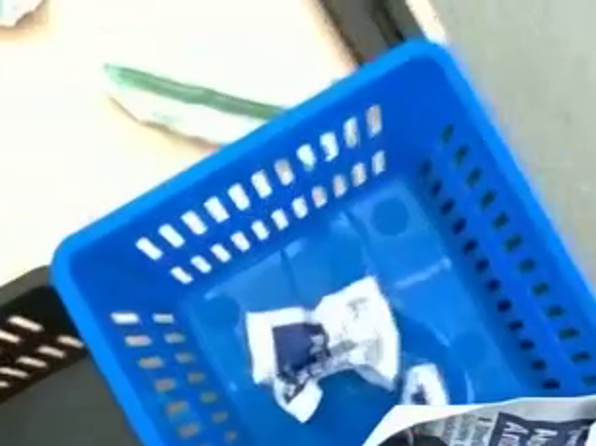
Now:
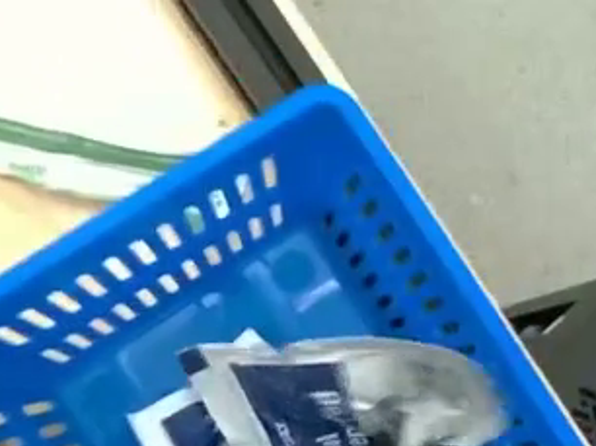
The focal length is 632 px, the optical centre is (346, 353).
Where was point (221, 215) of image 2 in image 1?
[329, 157]
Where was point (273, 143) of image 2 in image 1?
[377, 92]
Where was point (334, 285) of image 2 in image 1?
[428, 232]
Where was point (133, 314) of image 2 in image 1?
[248, 244]
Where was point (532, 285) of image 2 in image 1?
out of view
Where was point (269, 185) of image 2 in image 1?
[373, 133]
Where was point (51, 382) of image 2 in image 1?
[176, 298]
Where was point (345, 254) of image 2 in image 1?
[438, 202]
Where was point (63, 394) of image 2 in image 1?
[184, 310]
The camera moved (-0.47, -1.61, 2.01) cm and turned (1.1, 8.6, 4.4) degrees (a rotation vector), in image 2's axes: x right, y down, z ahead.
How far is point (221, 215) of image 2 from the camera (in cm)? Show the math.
Same point in image 1: (329, 157)
Lens distortion: small
With the camera's turn undone = (329, 157) rotated by (-1.1, -8.6, -4.4) degrees = (219, 173)
Parallax in y = 173 − 215 = -42 px
Pixels from centre = 173 − 353 = -180 px
Depth = (focal length × move down − pixels from centre × move ahead) / parallax = (632 × (-1.61) − (-180) × 2.01) / (-42) = (-1017.52 − (-361.8)) / (-42) = -655.72 / (-42) = 15.6 cm
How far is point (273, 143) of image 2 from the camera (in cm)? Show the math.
Same point in image 1: (377, 92)
Lens distortion: small
With the camera's turn undone = (377, 92) rotated by (-1.1, -8.6, -4.4) degrees = (262, 107)
Parallax in y = 107 − 143 = -36 px
Pixels from centre = 107 − 353 = -246 px
Depth = (focal length × move down − pixels from centre × move ahead) / parallax = (632 × (-1.61) − (-246) × 2.01) / (-36) = (-1017.52 − (-494.46)) / (-36) = -523.06 / (-36) = 14.5 cm
